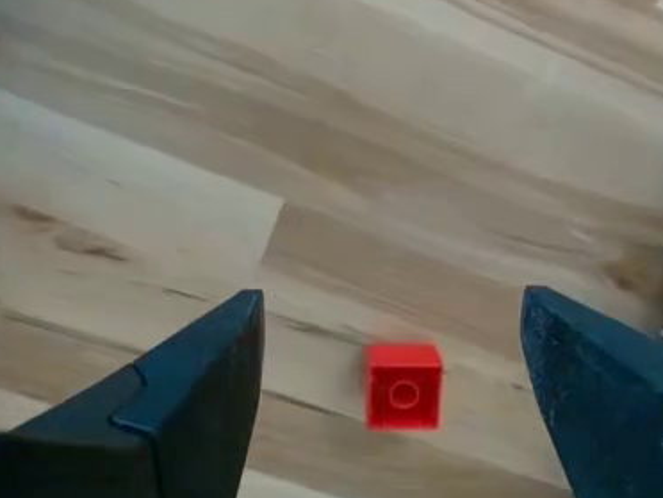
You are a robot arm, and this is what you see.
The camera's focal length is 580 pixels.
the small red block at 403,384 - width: 3cm
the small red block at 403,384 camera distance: 25cm
